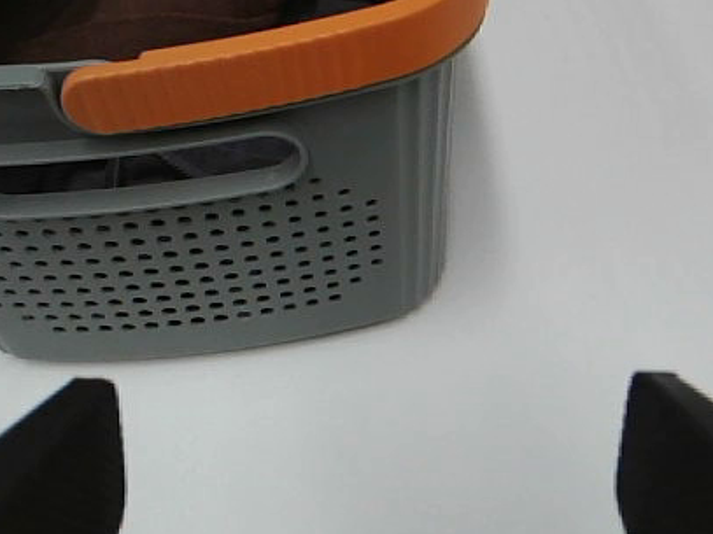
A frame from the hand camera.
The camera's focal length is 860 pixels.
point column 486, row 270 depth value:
43.9 centimetres.
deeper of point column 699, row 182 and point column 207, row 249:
Point column 699, row 182.
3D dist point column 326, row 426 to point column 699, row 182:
23.9 centimetres.
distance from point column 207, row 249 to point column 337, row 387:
10.1 centimetres.
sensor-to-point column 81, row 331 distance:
39.1 centimetres.
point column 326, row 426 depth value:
39.4 centimetres.
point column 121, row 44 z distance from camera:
37.1 centimetres.
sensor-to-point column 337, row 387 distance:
40.5 centimetres.
